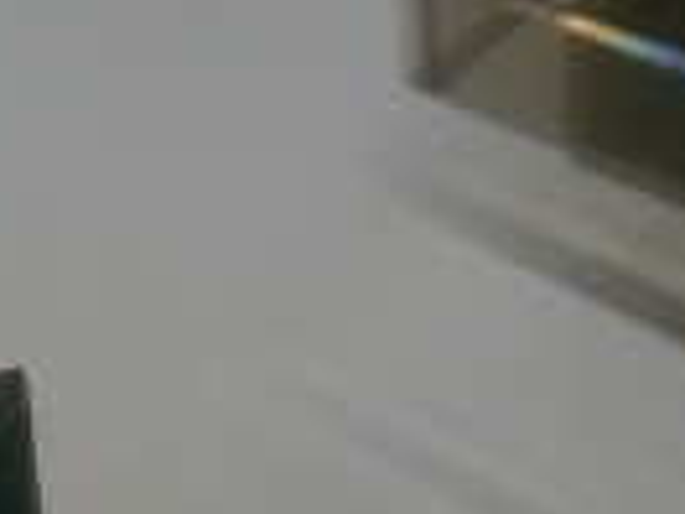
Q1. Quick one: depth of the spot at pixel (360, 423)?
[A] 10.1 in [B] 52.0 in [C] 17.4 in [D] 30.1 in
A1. A

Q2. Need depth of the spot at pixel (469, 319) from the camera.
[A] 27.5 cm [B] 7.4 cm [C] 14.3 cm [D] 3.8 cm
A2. A

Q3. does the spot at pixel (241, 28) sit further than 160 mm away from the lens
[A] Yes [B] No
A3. A

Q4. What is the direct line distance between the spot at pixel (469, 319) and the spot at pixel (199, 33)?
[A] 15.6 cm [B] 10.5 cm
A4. A

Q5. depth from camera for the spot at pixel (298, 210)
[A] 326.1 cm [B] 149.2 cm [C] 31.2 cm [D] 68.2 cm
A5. C

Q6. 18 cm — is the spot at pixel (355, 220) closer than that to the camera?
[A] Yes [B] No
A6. B

